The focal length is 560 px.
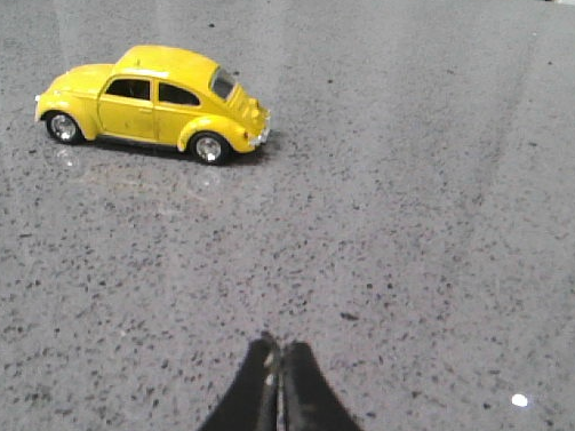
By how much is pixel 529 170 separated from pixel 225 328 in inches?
7.32

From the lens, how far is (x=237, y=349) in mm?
175

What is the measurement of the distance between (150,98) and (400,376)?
0.529 feet

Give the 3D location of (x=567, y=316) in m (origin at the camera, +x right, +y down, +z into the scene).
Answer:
(0.100, 0.036, 0.200)

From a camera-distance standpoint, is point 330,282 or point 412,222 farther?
point 412,222

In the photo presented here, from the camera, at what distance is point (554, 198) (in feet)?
0.87

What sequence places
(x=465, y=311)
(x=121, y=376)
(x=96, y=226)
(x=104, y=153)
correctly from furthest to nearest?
(x=104, y=153) → (x=96, y=226) → (x=465, y=311) → (x=121, y=376)

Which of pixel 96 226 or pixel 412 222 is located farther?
pixel 412 222

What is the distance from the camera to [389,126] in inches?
12.34

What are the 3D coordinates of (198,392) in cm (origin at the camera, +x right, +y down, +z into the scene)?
(-2.6, 5.1, 16.1)

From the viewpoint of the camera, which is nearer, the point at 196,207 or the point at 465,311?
the point at 465,311

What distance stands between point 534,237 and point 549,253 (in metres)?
0.01

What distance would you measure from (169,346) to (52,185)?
10.6 cm

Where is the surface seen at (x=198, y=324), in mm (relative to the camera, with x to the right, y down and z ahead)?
(-29, 36, 182)

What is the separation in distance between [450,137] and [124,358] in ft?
0.70

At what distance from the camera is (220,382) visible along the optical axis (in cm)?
16.4

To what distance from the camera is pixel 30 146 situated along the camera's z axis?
263mm

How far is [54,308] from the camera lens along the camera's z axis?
0.18 meters

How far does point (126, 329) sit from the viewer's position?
178mm

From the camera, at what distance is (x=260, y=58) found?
1.252 ft

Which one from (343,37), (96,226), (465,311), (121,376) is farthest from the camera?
(343,37)

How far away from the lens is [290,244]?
0.723ft

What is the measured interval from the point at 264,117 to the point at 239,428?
21.0cm
